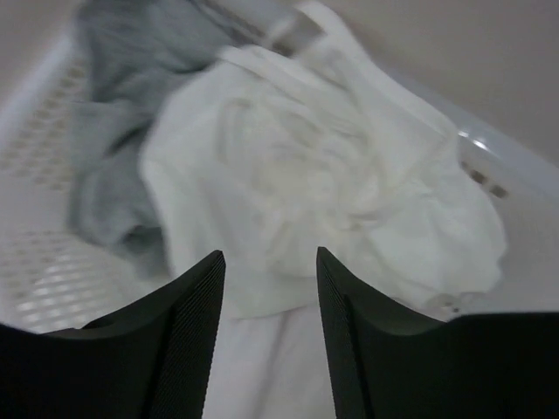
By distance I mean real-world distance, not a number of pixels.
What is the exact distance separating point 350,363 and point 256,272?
0.133 meters

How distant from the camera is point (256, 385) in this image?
0.236 metres

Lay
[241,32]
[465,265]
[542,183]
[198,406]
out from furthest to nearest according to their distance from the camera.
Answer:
[241,32] → [465,265] → [542,183] → [198,406]

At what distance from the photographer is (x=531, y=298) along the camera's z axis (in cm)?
14.4

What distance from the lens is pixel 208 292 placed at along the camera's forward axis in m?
0.117

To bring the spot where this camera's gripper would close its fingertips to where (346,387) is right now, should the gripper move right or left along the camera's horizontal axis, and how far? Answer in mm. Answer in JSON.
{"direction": "right", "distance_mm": 21}

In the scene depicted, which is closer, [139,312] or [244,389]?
[139,312]

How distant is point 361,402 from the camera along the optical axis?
2.74 inches

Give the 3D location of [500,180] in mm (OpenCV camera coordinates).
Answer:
(92, -14, 144)

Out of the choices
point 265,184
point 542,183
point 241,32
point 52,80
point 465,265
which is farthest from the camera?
point 52,80

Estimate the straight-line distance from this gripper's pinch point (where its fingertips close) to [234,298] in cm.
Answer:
8.4

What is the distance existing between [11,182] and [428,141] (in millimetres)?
298

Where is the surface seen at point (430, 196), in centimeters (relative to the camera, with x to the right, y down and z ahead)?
(6.7, -0.7, 15.3)

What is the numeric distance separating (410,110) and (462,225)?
0.057 metres

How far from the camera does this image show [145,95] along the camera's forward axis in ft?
0.786

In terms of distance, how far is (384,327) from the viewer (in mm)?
65

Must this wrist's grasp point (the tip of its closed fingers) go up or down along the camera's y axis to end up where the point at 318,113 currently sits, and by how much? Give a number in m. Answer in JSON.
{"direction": "up", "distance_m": 0.068}

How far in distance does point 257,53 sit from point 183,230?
111 mm

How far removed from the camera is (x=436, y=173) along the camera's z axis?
15.1cm

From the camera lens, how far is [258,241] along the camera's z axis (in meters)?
0.200

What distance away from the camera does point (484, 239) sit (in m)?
0.151

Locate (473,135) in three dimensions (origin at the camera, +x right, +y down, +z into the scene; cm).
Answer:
(8.2, -3.3, 14.5)

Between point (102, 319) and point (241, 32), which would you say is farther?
point (241, 32)

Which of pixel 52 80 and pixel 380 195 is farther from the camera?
pixel 52 80

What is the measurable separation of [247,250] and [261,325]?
0.071m

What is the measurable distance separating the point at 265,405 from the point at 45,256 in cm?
20.0

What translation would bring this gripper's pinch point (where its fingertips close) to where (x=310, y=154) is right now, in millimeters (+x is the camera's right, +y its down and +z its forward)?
(20, -49, 30)
